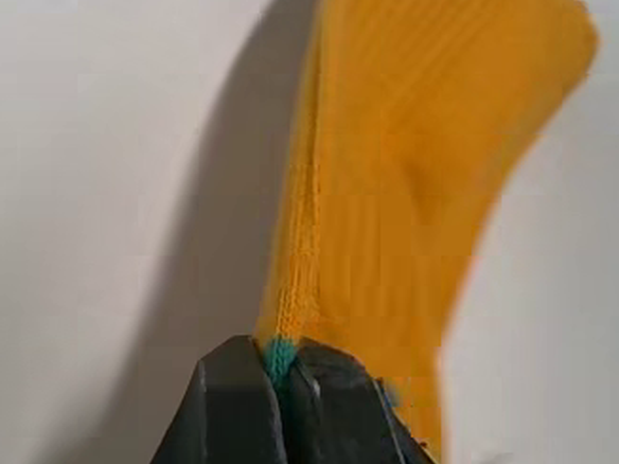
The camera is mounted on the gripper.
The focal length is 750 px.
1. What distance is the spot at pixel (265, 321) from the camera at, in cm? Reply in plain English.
Looking through the camera, the spot at pixel (265, 321) is about 10.1 centimetres away.
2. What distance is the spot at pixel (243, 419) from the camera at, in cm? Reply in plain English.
Looking through the camera, the spot at pixel (243, 419) is about 7.0 centimetres away.
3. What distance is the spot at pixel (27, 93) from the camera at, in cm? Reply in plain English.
Looking through the camera, the spot at pixel (27, 93) is about 13.1 centimetres away.
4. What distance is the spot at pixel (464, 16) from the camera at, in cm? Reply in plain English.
Looking through the camera, the spot at pixel (464, 16) is about 17.7 centimetres away.
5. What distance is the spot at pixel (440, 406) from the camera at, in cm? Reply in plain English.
Looking through the camera, the spot at pixel (440, 406) is about 14.1 centimetres away.
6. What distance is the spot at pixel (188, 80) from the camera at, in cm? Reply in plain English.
Looking through the camera, the spot at pixel (188, 80) is about 15.1 centimetres away.
